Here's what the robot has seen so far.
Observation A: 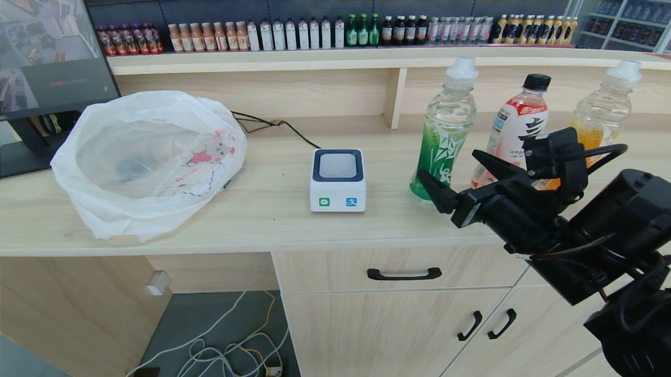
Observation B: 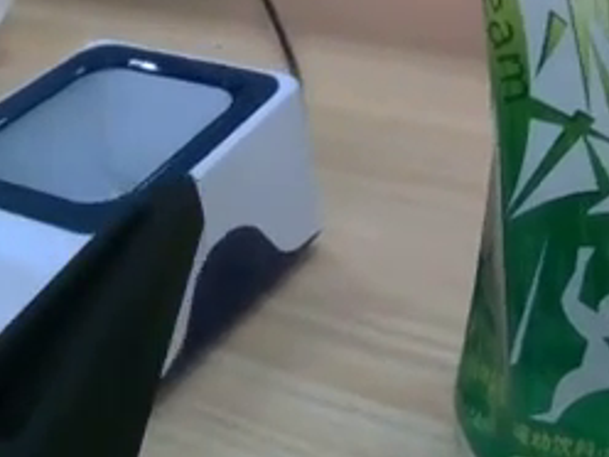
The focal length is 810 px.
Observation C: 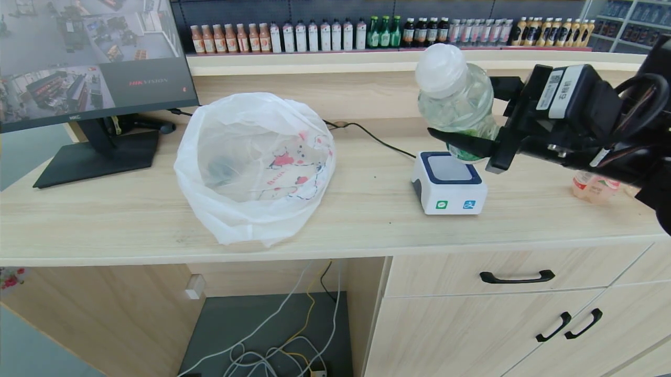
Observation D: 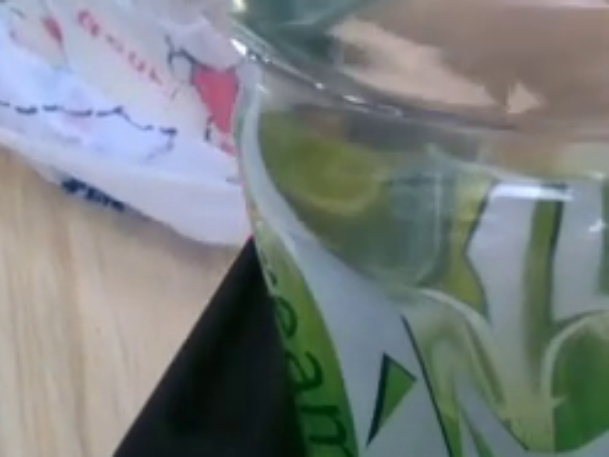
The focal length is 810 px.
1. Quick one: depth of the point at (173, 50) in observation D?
Roughly 19.4 inches.
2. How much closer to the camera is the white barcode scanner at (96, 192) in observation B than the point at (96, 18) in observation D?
7.8 inches.
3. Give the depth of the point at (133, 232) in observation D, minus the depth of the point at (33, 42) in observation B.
-6.3 inches.
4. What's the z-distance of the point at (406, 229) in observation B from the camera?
Roughly 13.1 inches.
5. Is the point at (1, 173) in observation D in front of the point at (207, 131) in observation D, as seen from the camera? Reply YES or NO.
YES.
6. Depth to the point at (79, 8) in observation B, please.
Roughly 23.5 inches.
